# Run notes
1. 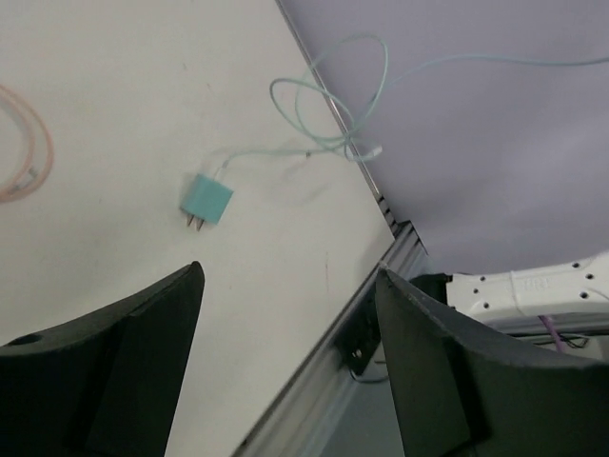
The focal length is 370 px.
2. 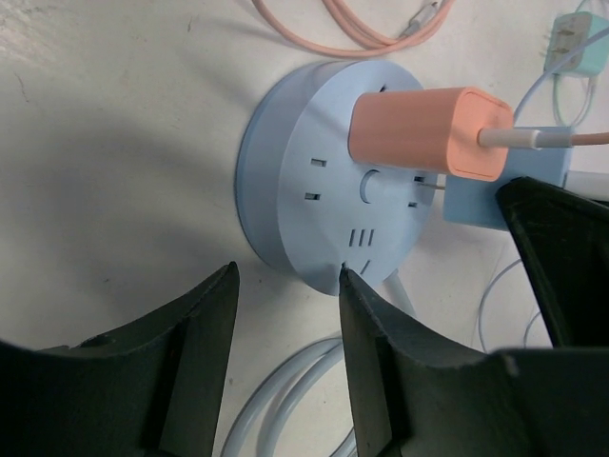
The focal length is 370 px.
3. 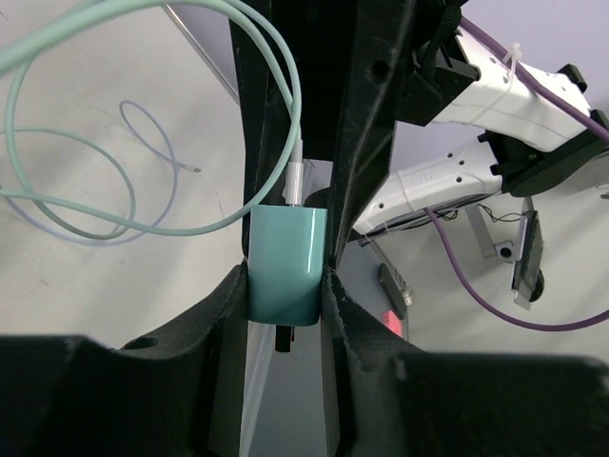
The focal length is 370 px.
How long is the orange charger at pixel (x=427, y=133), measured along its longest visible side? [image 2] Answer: It comes to about 46 millimetres.
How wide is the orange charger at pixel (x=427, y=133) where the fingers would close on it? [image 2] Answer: Probably around 26 millimetres.
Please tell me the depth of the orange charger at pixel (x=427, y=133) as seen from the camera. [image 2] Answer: It's 120 millimetres away.
